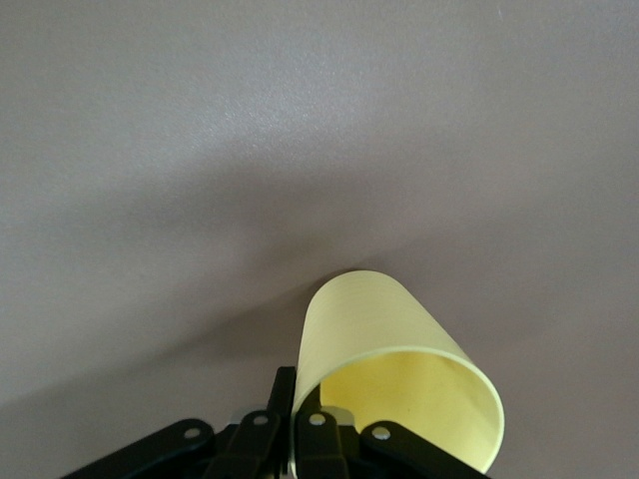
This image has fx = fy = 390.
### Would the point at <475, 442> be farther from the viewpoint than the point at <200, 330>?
Nope

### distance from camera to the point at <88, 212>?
0.181m

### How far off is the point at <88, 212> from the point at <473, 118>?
0.193m

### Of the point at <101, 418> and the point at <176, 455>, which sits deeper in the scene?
The point at <101, 418>

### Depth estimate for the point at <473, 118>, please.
0.195m

